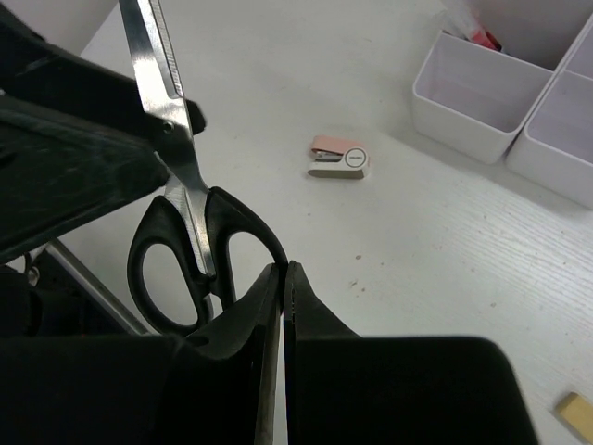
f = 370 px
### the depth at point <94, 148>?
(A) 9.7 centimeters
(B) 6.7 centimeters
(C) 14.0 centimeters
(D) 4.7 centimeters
A

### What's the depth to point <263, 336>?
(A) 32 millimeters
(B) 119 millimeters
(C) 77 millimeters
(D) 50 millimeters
C

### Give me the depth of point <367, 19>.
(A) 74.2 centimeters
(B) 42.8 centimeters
B

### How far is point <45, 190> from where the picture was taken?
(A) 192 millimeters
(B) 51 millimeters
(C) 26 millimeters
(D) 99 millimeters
D

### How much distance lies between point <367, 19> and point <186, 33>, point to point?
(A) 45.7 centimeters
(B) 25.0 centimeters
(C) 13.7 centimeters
B

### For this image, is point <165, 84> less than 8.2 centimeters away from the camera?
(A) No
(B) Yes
A

